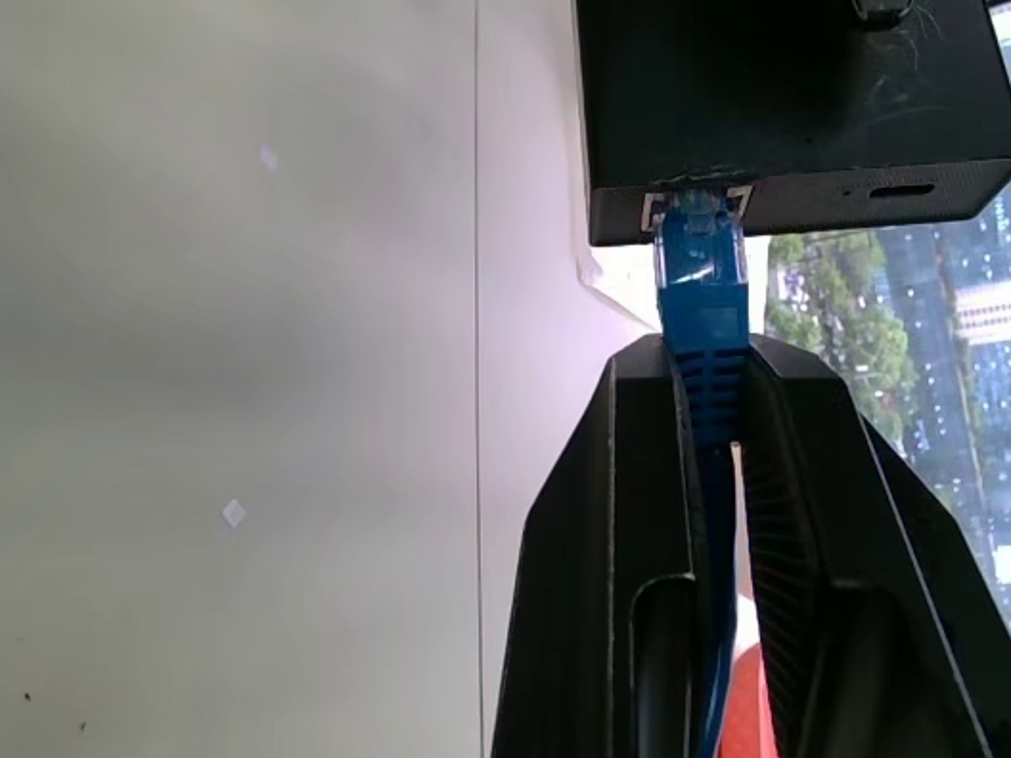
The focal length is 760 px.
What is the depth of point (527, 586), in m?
0.063
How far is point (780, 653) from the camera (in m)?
0.068
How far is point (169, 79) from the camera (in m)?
0.188
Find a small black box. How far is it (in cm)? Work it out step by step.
Pixel: (730, 75)
Opposite edges: (580, 82), (998, 54)
Span in pixels = √((998 − 580)² + (82 − 54)²) = 419 px
Actual span ≈ 5.5 cm
Distance from the camera = focal length × actual span / span in pixels = 760 × 5.5 / 419 = 10.0 cm
